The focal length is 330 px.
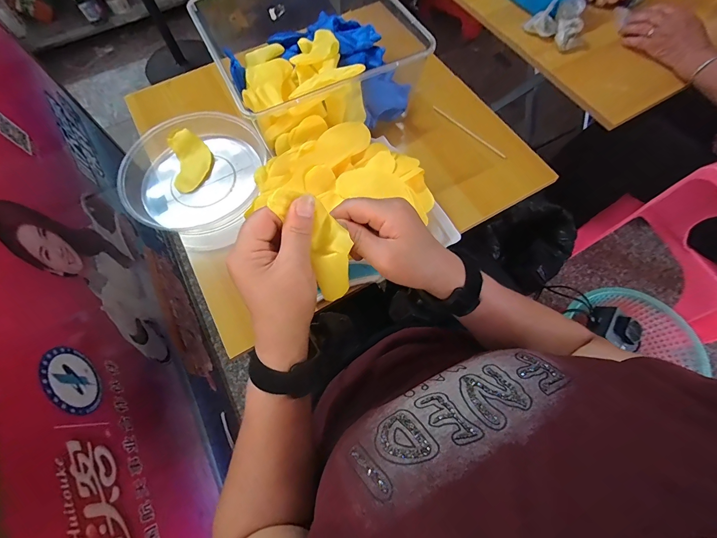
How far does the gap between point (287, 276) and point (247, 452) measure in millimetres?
169

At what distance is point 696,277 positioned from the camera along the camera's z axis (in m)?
0.694

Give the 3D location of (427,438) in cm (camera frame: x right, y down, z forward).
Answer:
(5.2, 12.7, 24.6)

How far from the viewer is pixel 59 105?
744 mm

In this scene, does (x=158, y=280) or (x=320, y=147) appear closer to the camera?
(x=320, y=147)

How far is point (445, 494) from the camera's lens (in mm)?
208

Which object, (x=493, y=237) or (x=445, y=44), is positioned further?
(x=445, y=44)

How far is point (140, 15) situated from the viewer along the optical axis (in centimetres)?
131.9

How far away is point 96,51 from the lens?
131.5 cm

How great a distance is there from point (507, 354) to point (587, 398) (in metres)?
0.069

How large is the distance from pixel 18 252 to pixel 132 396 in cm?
24.6

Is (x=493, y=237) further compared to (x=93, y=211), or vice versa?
(x=493, y=237)

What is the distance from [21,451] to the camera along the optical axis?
30.9 centimetres

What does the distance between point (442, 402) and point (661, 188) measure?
73.3 centimetres

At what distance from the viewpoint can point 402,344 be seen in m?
0.387

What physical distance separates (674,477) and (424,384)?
0.535ft

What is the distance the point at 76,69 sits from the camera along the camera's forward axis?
128.6 cm

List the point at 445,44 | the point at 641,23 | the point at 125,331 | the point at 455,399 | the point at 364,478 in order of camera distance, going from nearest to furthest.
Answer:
the point at 364,478, the point at 455,399, the point at 125,331, the point at 641,23, the point at 445,44

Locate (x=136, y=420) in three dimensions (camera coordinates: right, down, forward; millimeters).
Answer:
(-324, 221, 479)

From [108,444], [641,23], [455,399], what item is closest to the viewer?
[455,399]

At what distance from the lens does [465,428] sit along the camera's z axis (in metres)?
0.249

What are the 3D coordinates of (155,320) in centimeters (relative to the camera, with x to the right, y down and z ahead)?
(-42.1, 10.6, 68.1)

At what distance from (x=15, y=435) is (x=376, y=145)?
0.527 metres
